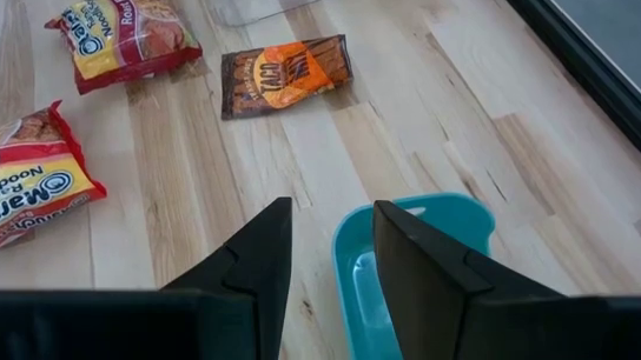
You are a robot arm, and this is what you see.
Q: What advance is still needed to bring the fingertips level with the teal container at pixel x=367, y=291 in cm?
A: Estimated 12.4 centimeters.
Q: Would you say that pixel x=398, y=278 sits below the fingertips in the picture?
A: Yes.
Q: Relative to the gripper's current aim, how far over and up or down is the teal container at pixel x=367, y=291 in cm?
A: 3.8 centimeters to the right and 13.5 centimeters down.
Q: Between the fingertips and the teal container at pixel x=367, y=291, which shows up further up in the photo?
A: The fingertips are further up in the photo.
